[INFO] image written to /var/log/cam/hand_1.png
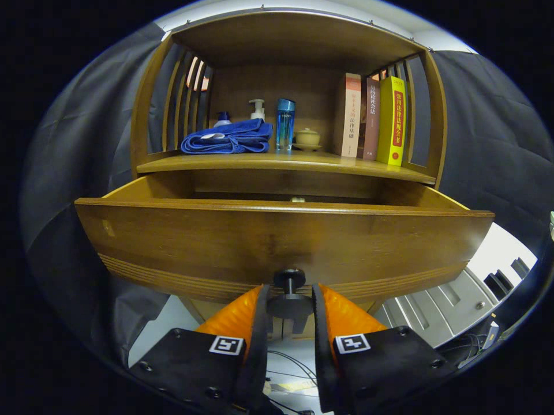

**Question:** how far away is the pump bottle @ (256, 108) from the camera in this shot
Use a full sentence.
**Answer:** The pump bottle @ (256, 108) has a depth from the camera of 51 cm.

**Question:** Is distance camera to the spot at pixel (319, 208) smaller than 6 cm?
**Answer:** No.

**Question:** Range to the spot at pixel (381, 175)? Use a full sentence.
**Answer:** The spot at pixel (381, 175) has a depth from the camera of 26 cm.

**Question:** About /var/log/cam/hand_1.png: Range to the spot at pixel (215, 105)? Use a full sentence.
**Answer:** The depth of the spot at pixel (215, 105) is 53 cm.

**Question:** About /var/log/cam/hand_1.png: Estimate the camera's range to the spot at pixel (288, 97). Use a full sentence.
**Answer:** From the lens, the spot at pixel (288, 97) is about 52 cm away.

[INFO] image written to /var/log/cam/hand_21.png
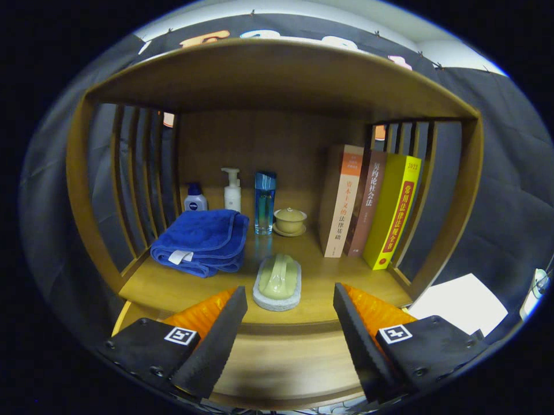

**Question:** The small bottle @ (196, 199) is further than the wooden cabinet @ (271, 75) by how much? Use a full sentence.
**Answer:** In this image, the small bottle @ (196, 199) is behind the wooden cabinet @ (271, 75) by roughly 28 cm.

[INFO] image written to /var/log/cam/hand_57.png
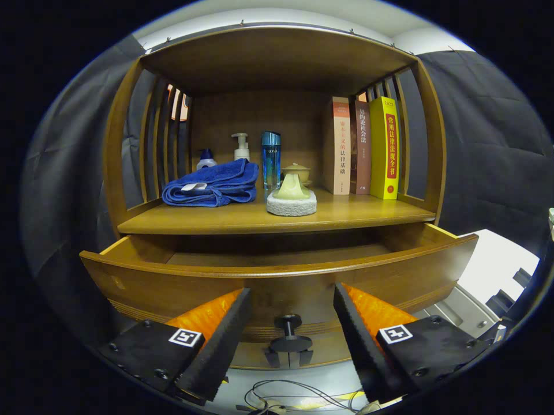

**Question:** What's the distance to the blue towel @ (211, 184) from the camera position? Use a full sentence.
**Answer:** Along the camera's viewing axis, the blue towel @ (211, 184) is 35 cm out.

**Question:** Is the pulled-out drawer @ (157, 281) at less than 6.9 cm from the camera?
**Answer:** No.

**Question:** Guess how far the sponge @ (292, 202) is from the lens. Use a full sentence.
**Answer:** The distance from the camera to the sponge @ (292, 202) is 26 cm.

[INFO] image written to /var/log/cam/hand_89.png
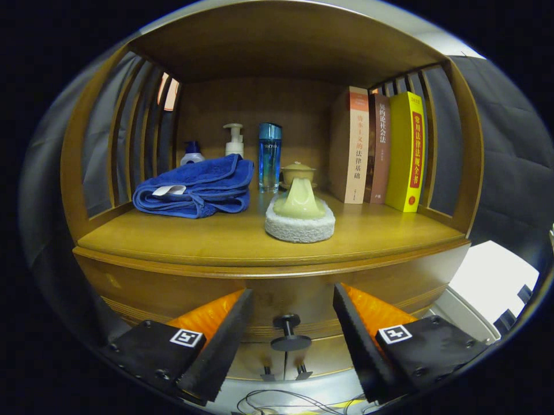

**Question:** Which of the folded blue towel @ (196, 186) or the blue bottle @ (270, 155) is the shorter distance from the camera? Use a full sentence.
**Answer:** The folded blue towel @ (196, 186) and the blue bottle @ (270, 155) differ in depth, and the closer of them is the folded blue towel.

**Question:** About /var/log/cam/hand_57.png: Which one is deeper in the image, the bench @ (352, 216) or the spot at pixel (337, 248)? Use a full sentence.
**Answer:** Comparing the bench @ (352, 216) and the spot at pixel (337, 248), the more distant object is the spot at pixel (337, 248).

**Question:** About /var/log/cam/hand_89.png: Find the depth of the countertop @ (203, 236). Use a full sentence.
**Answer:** Relative to the camera, the countertop @ (203, 236) sits at a depth of 19 cm.

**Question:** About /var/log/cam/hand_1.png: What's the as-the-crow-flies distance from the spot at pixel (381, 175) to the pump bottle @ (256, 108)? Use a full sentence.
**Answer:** The distance from the spot at pixel (381, 175) to the pump bottle @ (256, 108) is 45 cm.

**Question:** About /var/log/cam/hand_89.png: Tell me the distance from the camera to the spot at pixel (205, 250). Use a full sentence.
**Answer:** The picture puts the spot at pixel (205, 250) at a depth of 16 cm.

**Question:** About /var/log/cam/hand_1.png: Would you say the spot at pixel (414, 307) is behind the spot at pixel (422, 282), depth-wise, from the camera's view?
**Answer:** Yes.

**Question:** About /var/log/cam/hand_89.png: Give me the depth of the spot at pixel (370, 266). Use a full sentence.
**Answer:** From the lens, the spot at pixel (370, 266) is about 15 cm away.

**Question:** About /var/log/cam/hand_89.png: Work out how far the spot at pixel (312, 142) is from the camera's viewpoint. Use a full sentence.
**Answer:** The camera is separated from the spot at pixel (312, 142) by 47 cm.

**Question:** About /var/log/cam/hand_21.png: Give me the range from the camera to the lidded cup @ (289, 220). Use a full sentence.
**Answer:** The lidded cup @ (289, 220) has a depth from the camera of 46 cm.

